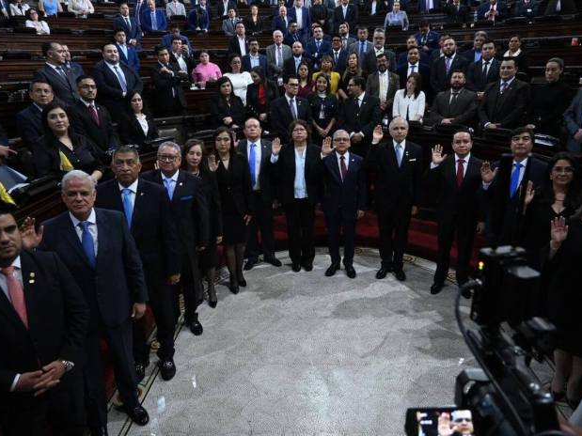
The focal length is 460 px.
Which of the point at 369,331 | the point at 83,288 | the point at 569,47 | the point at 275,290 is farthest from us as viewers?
the point at 569,47

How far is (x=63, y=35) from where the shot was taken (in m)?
8.10

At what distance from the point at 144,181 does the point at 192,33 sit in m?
7.14

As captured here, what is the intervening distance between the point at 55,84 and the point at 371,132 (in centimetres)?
331

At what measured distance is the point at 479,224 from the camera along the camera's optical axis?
4056 mm

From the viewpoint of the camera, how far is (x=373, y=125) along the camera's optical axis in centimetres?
515

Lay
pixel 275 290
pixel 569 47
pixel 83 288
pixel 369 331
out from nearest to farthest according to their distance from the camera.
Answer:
1. pixel 83 288
2. pixel 369 331
3. pixel 275 290
4. pixel 569 47

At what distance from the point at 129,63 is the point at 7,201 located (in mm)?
4152

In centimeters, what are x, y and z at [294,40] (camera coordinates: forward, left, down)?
(782, -7, -302)

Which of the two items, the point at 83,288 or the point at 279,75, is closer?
the point at 83,288

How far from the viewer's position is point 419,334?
349cm

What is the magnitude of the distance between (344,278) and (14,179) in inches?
115

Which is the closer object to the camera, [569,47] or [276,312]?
[276,312]

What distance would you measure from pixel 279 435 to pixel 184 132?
3851 millimetres

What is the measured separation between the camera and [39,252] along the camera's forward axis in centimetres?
213

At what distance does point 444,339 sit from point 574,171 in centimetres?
148

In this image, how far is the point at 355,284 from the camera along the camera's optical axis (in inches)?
169

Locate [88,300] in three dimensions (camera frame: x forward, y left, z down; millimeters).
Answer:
(2447, 1064, 433)

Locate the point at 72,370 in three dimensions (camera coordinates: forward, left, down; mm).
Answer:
(2180, 1021, 716)

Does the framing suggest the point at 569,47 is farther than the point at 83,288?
Yes

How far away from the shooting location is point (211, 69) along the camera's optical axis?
6828mm

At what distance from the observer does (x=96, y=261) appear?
2.41m

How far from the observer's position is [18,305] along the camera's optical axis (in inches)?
78.0
